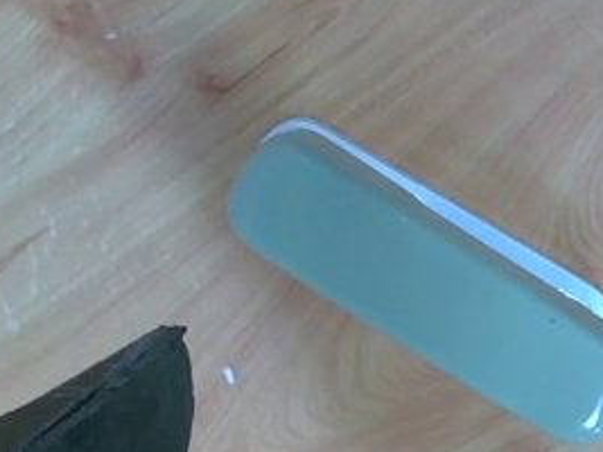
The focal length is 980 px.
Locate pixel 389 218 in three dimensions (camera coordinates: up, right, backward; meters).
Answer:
(0.002, 0.020, -0.217)

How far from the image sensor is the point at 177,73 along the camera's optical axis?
0.830 feet

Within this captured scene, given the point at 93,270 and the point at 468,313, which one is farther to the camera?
the point at 93,270

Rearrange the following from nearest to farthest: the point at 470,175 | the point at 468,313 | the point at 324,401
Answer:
the point at 468,313, the point at 470,175, the point at 324,401

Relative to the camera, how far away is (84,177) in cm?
26.2

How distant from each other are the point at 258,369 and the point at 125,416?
6.14 inches

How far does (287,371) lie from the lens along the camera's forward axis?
27.4 centimetres

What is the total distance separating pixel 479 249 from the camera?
218mm

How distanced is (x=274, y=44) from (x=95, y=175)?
57 mm

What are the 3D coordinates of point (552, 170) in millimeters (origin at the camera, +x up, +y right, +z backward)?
(15, 67, -255)

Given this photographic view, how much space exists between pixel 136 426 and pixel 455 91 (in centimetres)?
15.2

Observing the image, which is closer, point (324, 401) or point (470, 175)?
point (470, 175)

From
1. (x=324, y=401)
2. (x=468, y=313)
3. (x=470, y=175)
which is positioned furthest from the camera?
(x=324, y=401)

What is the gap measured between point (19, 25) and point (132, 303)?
76mm

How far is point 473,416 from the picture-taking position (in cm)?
27.6

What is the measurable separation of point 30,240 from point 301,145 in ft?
0.283

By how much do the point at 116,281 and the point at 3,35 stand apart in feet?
0.224

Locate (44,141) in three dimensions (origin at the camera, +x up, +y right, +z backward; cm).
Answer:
(2.1, -6.4, -26.0)

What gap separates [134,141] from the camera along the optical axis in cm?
25.8

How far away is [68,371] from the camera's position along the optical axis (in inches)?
10.91

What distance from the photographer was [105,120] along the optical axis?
257 millimetres

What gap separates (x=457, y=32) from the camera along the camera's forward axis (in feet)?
0.808
